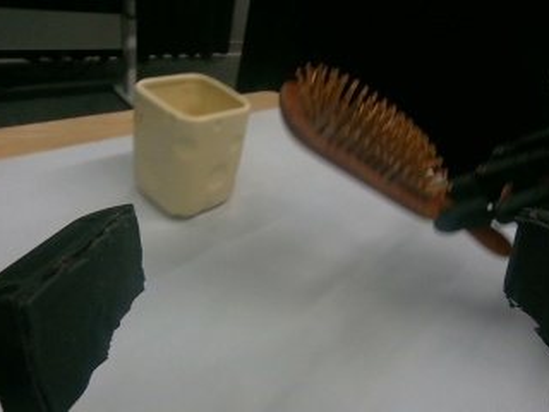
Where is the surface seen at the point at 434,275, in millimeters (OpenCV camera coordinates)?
(171, 74, 389)

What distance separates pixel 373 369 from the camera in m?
0.285

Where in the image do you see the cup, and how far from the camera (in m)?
[189, 143], 0.310 m

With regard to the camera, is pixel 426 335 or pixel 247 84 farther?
pixel 247 84

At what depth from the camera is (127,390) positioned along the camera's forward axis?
0.236 metres

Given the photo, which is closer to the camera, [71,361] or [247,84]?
[71,361]

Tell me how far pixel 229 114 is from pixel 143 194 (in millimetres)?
131

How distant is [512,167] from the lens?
26.7cm

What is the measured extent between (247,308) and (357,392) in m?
0.104

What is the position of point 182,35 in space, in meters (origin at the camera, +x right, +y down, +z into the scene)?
(-0.554, -1.036, 2.272)

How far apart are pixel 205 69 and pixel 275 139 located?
1.972 metres

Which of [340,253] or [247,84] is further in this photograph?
[247,84]

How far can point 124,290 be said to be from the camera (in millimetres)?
85

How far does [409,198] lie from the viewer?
25.9 cm

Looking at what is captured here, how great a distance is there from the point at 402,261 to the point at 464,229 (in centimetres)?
12.8

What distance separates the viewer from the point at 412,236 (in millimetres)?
435

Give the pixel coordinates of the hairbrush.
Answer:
[371, 143]

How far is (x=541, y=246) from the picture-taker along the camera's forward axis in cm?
7.8

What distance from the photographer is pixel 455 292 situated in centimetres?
37.4
